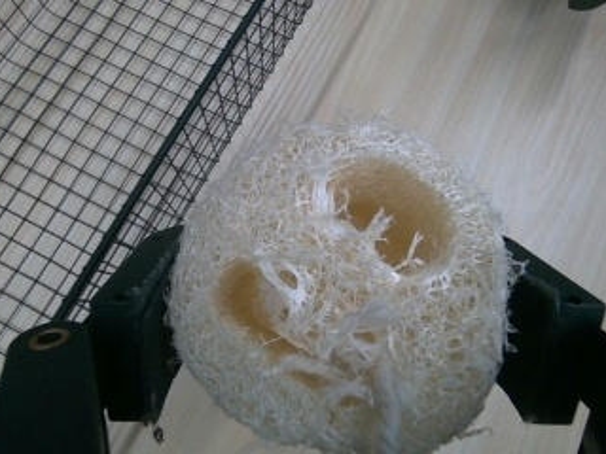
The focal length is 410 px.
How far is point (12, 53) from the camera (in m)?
0.25
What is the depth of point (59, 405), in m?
0.05
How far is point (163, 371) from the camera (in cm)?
7.8
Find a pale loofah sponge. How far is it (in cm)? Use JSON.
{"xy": [341, 269], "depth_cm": 6.9}
